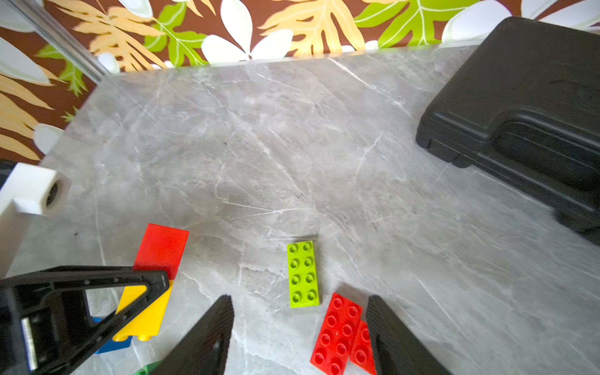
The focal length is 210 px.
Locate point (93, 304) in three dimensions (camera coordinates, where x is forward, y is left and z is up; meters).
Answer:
(0.296, 0.288, -0.154)

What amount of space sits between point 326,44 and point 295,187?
1.007 feet

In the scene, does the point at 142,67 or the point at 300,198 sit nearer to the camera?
the point at 300,198

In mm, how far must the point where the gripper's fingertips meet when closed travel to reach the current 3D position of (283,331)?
173

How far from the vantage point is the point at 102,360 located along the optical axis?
0.862 ft

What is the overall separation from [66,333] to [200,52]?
543 millimetres

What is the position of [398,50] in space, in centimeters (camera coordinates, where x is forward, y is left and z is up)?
(37.8, -17.9, 22.7)

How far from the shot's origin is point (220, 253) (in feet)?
0.947

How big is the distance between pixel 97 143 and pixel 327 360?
22.83 inches

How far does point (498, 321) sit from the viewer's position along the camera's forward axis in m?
0.200

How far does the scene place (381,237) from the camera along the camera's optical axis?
0.254 meters

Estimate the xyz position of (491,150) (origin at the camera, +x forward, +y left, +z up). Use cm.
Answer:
(22.3, -20.4, 3.6)

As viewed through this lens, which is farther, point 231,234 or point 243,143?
point 243,143

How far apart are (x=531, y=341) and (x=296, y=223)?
0.248 m

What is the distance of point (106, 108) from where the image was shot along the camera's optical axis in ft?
1.654

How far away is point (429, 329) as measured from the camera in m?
0.209

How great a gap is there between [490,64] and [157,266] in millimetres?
399

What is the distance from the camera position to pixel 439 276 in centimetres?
22.5

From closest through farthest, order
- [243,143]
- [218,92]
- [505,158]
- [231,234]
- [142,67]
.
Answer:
[505,158] < [231,234] < [243,143] < [218,92] < [142,67]

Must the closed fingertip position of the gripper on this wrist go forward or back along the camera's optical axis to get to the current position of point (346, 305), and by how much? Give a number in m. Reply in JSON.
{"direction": "forward", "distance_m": 0.122}

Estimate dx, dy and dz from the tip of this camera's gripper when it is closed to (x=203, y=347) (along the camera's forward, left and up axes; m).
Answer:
(-0.025, 0.033, 0.001)

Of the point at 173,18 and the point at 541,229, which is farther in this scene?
the point at 173,18

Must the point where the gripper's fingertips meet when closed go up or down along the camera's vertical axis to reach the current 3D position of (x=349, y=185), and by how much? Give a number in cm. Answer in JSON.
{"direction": "up", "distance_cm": 5.2}

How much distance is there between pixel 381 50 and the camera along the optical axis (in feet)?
1.297

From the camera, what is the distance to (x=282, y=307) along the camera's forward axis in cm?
24.5

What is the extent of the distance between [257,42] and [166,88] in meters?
0.233

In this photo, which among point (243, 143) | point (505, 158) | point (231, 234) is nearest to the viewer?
point (505, 158)
